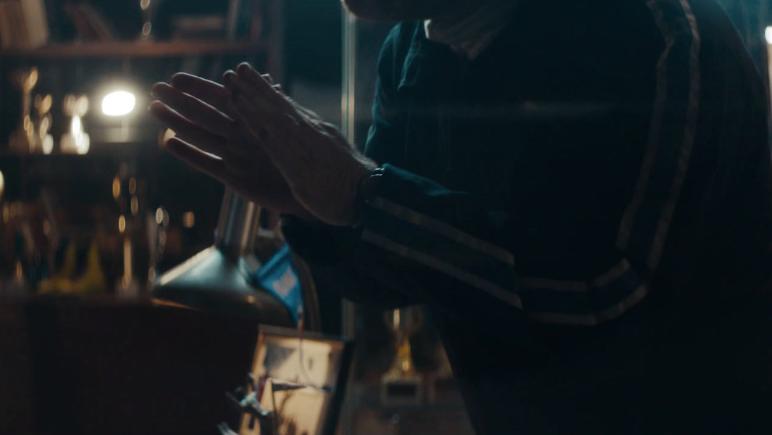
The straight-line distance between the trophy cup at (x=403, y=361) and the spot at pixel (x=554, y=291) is 1.43 meters.
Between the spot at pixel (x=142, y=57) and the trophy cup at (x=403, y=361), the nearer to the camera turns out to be the trophy cup at (x=403, y=361).
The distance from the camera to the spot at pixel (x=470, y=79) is 1.71 meters.
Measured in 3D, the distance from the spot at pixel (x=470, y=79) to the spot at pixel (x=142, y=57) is 2.64 meters.
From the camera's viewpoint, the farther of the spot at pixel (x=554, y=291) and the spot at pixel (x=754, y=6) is the spot at pixel (x=754, y=6).
